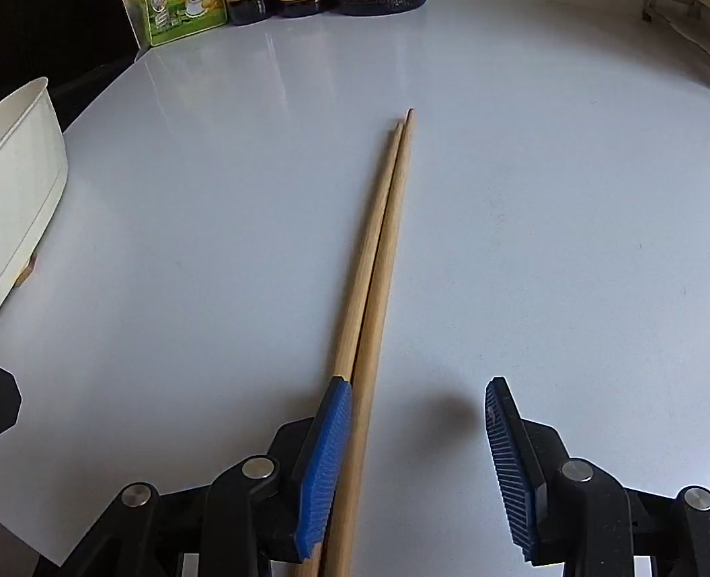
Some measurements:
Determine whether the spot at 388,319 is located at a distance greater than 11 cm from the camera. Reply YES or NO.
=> YES.
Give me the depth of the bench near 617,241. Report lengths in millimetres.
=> 155 mm.
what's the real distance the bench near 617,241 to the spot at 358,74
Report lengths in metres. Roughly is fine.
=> 0.22 m.
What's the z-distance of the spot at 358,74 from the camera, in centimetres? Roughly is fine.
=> 28 cm.
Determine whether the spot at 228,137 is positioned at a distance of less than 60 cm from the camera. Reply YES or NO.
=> YES.
